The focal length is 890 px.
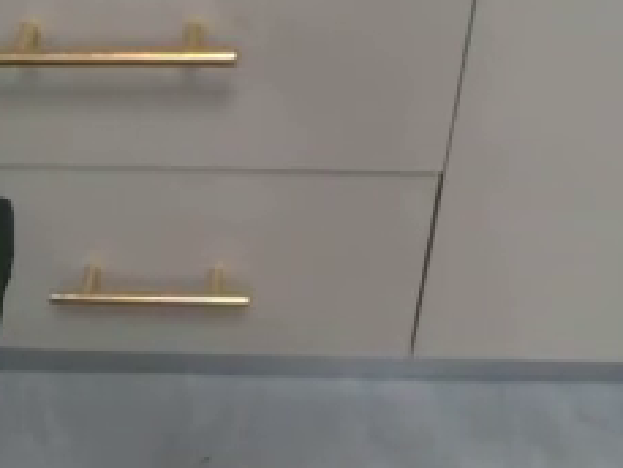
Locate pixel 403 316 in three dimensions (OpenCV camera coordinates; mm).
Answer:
(77, 70, 757)

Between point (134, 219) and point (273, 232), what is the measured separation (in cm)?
10.3

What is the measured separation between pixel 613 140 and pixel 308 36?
0.730 ft

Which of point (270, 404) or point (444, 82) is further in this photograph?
point (270, 404)

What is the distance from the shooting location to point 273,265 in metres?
0.70

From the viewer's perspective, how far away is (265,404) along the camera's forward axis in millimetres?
781

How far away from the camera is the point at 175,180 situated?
625 millimetres

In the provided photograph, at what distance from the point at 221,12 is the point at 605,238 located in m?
0.34

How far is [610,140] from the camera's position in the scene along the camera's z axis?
0.60m

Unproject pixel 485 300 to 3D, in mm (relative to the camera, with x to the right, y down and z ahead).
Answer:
(143, 55, 741)

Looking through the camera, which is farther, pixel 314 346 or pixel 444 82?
pixel 314 346

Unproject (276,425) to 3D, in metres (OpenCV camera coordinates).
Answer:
(-0.031, 0.166, 0.769)

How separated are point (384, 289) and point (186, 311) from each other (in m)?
0.17

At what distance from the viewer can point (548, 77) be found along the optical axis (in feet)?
1.84

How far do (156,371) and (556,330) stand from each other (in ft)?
1.17

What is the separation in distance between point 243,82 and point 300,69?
3.7 centimetres

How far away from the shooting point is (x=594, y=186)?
63.4 cm

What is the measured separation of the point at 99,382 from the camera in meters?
0.79

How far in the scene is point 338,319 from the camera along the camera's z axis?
75.8 centimetres

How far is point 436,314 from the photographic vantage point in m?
0.75
